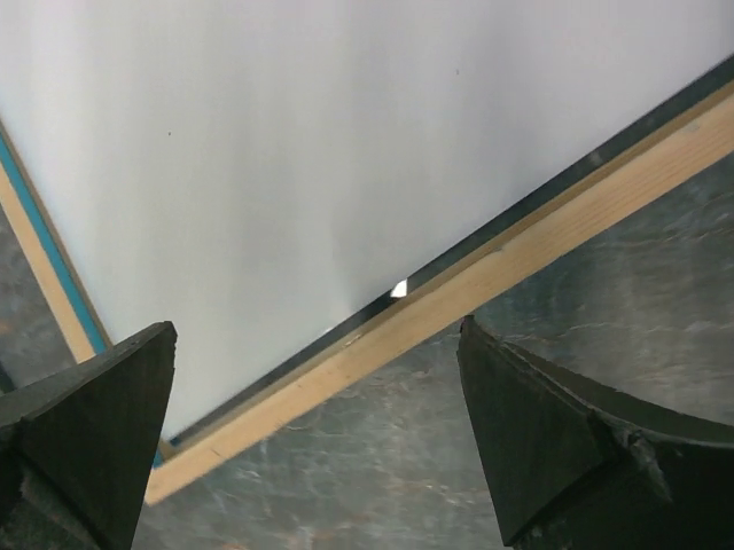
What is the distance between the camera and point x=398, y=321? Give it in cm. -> 20
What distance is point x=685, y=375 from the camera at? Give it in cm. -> 18
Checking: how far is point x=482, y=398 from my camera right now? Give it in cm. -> 13
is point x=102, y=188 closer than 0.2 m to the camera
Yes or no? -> no
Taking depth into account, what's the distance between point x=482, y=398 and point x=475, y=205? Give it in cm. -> 10
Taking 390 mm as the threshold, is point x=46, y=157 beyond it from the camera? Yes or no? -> no
